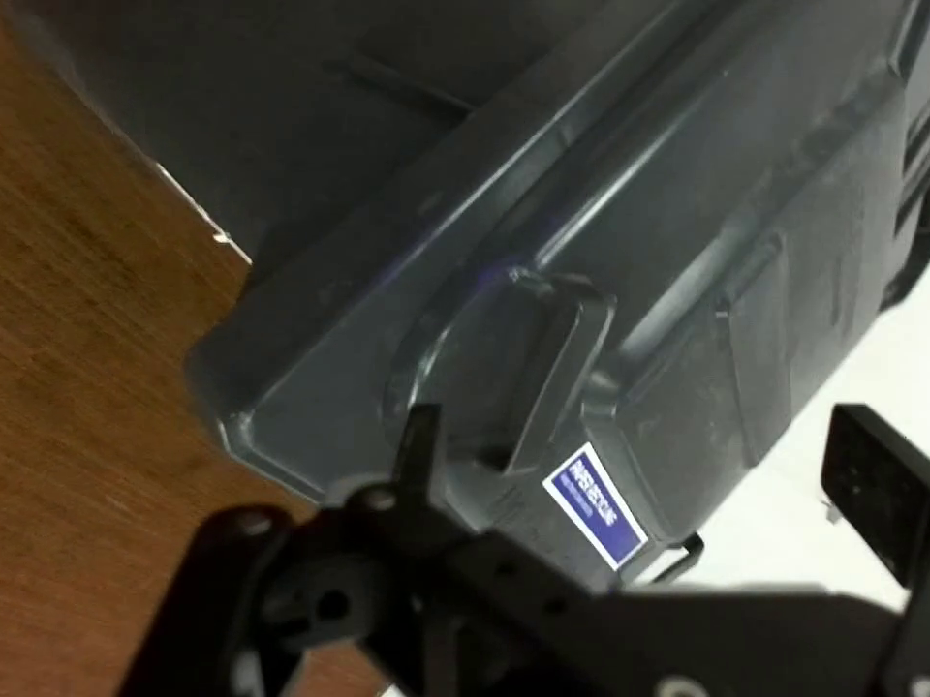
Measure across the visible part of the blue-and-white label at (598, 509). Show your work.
Physical span ≈ 3.4 cm
Endpoints: (577, 526), (619, 493)
Span in the image = √((619 - 577)² + (526 - 493)²) = 53 px
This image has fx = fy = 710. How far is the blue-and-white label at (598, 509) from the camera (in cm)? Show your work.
Depth = focal length × physical span / span in the image = 710 × 3.4 / 53 = 45.5 cm
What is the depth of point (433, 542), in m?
0.100
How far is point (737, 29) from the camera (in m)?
0.335
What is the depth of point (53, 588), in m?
1.439
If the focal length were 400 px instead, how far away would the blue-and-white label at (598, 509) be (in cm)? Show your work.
Depth = focal length × physical span / span in the image = 400 × 3.4 / 53 = 25.7 cm
